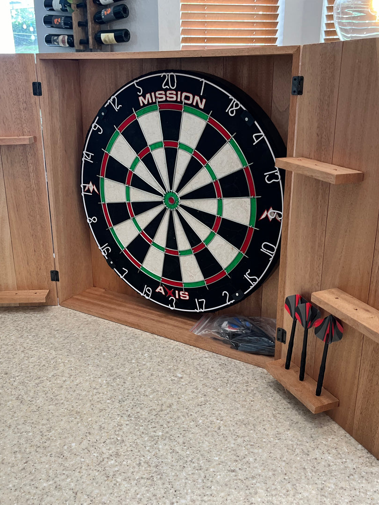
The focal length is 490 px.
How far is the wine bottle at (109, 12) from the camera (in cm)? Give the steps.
Opposite edges: (93, 19), (128, 9)
Actual span ≈ 22.0 cm
Span in the image = √((128 − 93)² + (19 − 9)²) = 36 px
Depth = focal length × actual span / span in the image = 490 × 22.0 / 36 = 299.4 cm
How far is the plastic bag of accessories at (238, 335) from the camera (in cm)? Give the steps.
Opposite edges: (190, 329), (275, 342)
Actual span ≈ 29.2 cm
Span in the image = √((275 − 190)² + (342 − 329)²) = 86 px
Depth = focal length × actual span / span in the image = 490 × 29.2 / 86 = 166.4 cm
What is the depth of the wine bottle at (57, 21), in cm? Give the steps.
Opposite edges: (43, 20), (72, 22)
Actual span ≈ 19.5 cm
Span in the image = √((72 − 43)² + (22 − 20)²) = 29 px
Depth = focal length × actual span / span in the image = 490 × 19.5 / 29 = 329.5 cm
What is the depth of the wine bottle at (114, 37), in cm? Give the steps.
Opposite edges: (94, 38), (130, 35)
Actual span ≈ 22.0 cm
Span in the image = √((130 − 94)² + (38 − 35)²) = 36 px
Depth = focal length × actual span / span in the image = 490 × 22.0 / 36 = 299.4 cm
